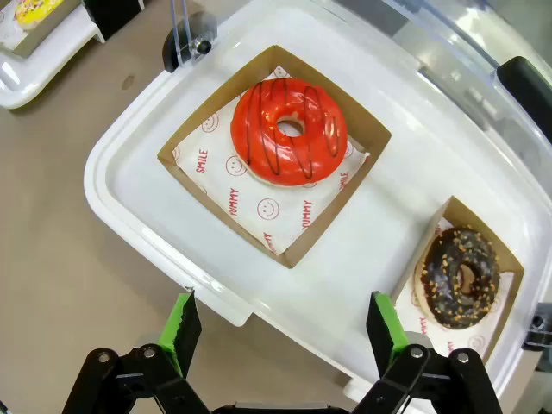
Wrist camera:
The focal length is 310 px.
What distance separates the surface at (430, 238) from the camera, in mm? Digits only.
238
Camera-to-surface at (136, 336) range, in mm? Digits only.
226
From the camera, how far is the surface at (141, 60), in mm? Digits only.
264
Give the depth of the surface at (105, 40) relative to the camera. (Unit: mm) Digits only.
260
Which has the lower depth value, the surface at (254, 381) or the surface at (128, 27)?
surface at (254, 381)
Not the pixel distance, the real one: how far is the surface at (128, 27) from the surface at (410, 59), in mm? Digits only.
306
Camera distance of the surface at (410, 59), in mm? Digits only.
282
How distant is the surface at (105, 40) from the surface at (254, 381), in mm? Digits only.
364
